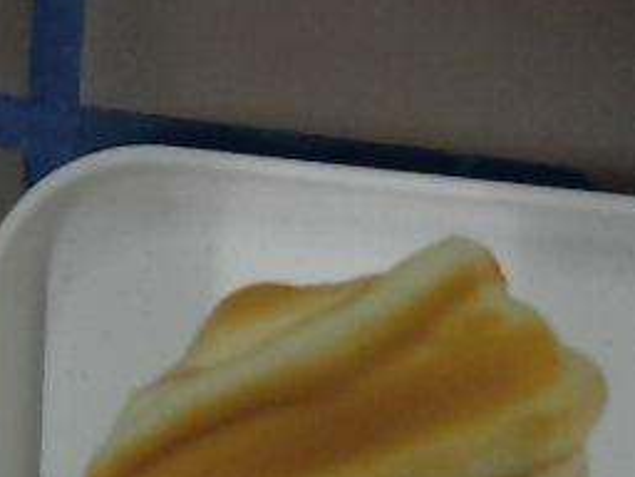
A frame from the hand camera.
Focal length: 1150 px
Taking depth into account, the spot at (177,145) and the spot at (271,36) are 29 mm apart.
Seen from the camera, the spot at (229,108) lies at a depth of 241 mm.
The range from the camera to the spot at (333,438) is 125 mm.
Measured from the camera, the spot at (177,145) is 242 mm away.
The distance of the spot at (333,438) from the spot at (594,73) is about 138 mm.
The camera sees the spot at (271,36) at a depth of 238 mm.
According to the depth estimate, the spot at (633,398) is 247 mm from the camera.
